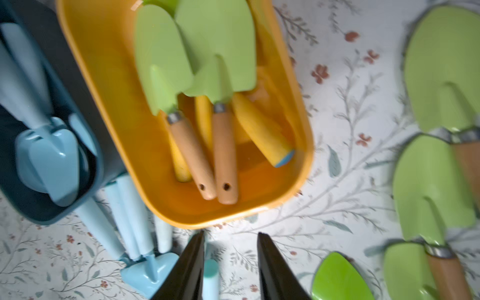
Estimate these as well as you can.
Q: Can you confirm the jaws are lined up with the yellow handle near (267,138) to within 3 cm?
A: No
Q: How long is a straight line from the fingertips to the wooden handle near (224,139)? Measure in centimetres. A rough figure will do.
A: It measures 8 cm.
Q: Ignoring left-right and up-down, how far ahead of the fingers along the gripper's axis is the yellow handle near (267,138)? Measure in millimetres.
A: 81 mm from the fingertips.
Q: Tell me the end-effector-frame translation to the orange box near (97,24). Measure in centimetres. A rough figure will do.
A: Move the gripper 14 cm left, 12 cm up and 14 cm forward.
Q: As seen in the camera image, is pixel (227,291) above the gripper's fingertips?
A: No.
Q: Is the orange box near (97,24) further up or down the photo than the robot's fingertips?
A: The orange box near (97,24) is further up in the photo.
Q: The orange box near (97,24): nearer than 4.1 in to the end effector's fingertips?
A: No
